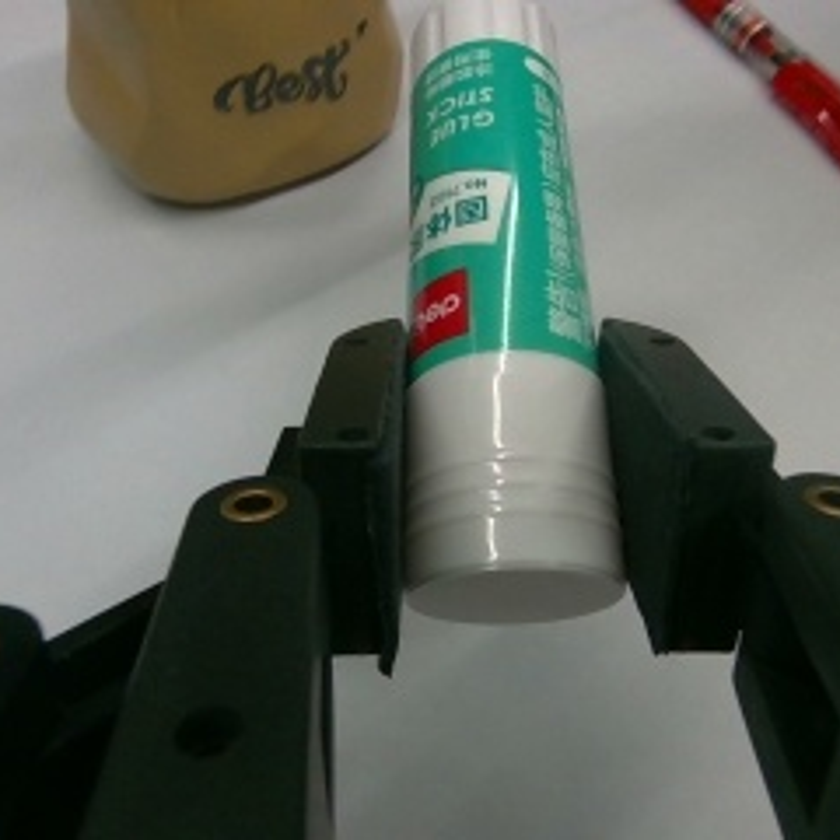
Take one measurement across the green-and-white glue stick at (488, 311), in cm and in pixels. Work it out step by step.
Physical span ≈ 2.1 cm
Edges: (411, 311), (589, 311)
Span in pixels = 589 − 411 = 178 px
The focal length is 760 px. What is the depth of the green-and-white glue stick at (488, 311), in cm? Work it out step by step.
Depth = focal length × physical span / span in pixels = 760 × 2.1 / 178 = 9.0 cm
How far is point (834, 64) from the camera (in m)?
0.247
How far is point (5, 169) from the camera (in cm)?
20.2
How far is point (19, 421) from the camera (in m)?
0.158
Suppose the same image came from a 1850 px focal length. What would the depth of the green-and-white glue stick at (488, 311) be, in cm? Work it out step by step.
Depth = focal length × physical span / span in pixels = 1850 × 2.1 / 178 = 21.8 cm
